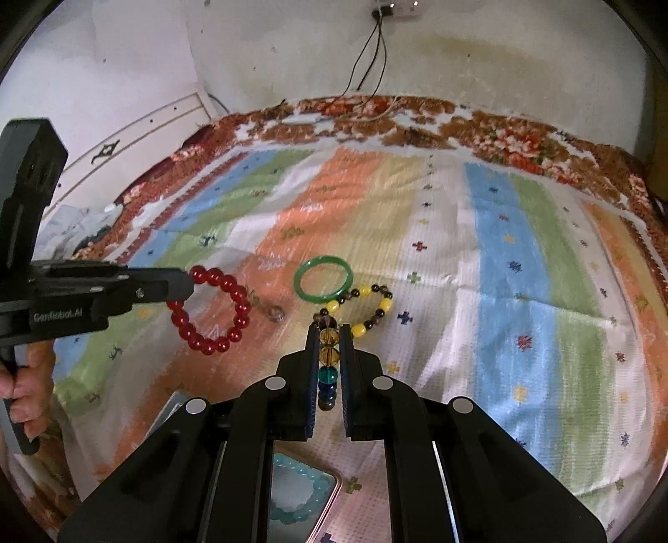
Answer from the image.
Question: Of point 391,257 and point 376,329, which lies nearer to the camera?
Answer: point 376,329

Question: Please report the distance between the lens and point 268,282.
Answer: approximately 32.7 cm

Question: nearer the camera? point 256,259 or point 152,241
Answer: point 256,259

Question: How much distance lies between point 306,366 and point 391,257, point to point?
Answer: approximately 25.7 cm

Question: Do you think point 377,133 or point 306,366 is closer to the camera?
Answer: point 306,366

